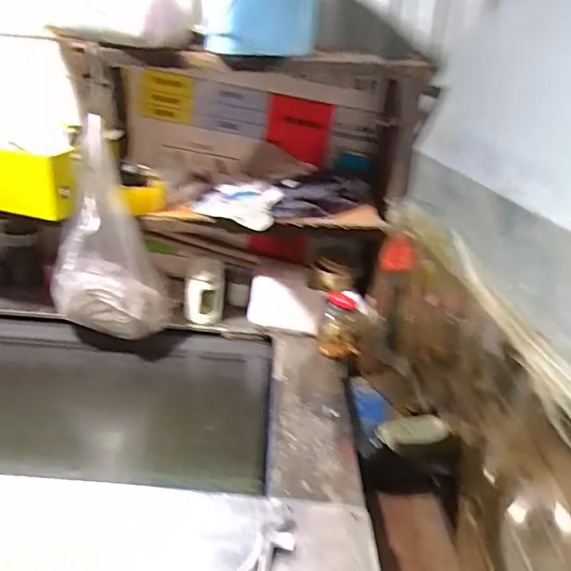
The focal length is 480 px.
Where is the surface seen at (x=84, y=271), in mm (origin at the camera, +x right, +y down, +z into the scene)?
(-385, -27, 922)

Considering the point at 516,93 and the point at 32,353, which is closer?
the point at 516,93

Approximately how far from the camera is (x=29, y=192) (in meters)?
0.85

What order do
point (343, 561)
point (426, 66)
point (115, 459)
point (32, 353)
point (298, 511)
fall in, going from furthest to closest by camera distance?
point (32, 353) > point (426, 66) > point (115, 459) > point (298, 511) > point (343, 561)

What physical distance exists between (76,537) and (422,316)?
69.8 cm

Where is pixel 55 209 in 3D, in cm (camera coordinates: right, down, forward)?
(-40.9, -13.6, 85.8)

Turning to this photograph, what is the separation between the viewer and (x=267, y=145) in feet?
3.63

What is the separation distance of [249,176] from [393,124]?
34.1cm

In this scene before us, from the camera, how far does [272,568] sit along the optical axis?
548mm

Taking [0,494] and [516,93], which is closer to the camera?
[0,494]

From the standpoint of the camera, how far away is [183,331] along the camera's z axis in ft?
3.55

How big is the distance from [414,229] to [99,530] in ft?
2.19

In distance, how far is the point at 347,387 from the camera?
1.04m

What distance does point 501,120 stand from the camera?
922mm

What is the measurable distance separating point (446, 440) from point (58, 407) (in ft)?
2.11

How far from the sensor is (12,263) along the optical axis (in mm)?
1227

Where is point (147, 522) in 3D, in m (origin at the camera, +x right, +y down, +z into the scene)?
(-0.170, 0.291, 0.592)

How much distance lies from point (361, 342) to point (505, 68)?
594 mm

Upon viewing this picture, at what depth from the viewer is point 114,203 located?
0.93 metres

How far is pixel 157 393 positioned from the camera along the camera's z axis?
2.929ft

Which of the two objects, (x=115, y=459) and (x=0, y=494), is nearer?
(x=0, y=494)

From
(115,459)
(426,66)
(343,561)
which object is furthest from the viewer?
(426,66)

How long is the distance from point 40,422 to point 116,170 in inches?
18.47
